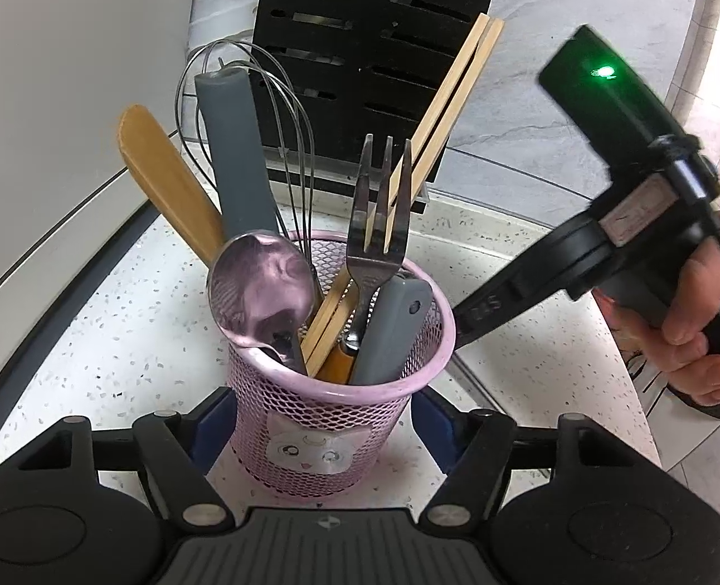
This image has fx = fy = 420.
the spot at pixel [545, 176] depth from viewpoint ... 14.3 in
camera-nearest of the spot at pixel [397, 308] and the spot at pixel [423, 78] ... The spot at pixel [397, 308]
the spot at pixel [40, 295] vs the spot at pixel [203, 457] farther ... The spot at pixel [40, 295]
